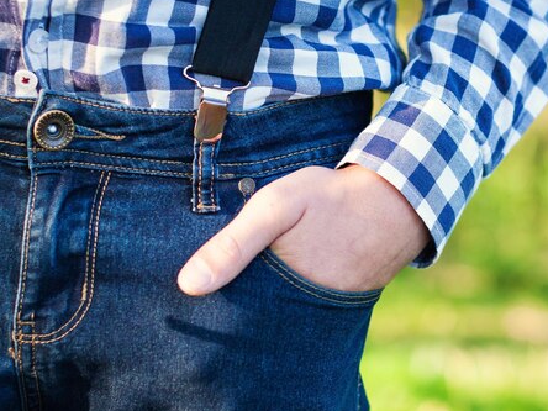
Estimate how far from the lens the metal suspender clip is. (in m)
0.692
From where this photo was taken, how far away is the front pocket at <315, 286>? (in m)
0.703
Is the spot at <490, 73> farther from the camera than the spot at <12, 0>?
Yes.
From this vantage point, how far off is the belt loop at <207, 143>? (in m)
0.696
Where along the depth axis is the spot at <221, 164>, counting from the camera? (in m)
0.703
